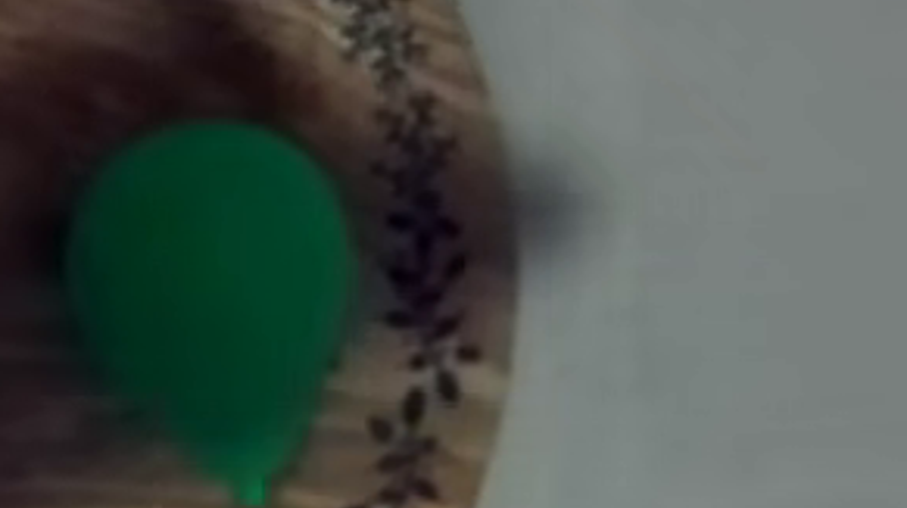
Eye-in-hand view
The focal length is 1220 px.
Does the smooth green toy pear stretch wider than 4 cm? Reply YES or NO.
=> YES.
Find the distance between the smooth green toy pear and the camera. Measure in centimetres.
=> 23.6
